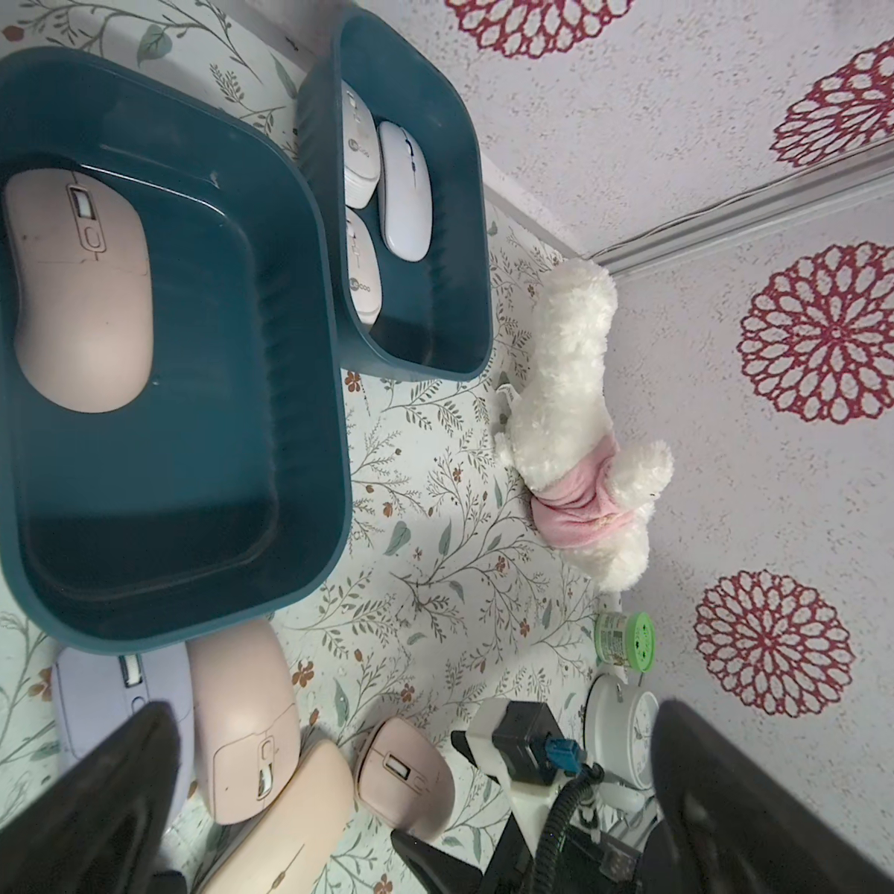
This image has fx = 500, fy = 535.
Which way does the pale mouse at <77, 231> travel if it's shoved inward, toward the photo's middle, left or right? right
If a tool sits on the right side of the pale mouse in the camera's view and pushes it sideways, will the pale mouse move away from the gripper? yes
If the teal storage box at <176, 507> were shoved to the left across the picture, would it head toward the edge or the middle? the edge
